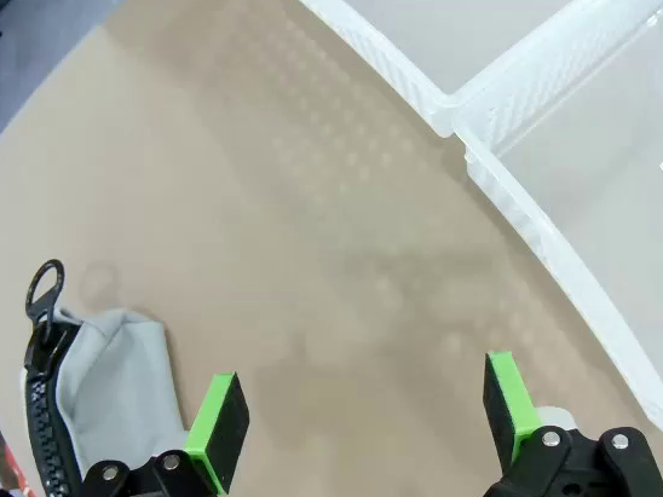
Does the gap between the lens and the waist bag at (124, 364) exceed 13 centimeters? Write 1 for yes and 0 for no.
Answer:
1
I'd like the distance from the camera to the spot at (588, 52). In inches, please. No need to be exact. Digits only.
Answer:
8
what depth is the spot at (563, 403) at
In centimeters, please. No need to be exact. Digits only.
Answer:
22
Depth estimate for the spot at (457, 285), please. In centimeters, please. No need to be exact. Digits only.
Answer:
24
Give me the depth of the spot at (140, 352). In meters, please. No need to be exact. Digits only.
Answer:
0.26
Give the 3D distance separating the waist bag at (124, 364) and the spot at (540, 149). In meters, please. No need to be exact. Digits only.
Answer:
0.28
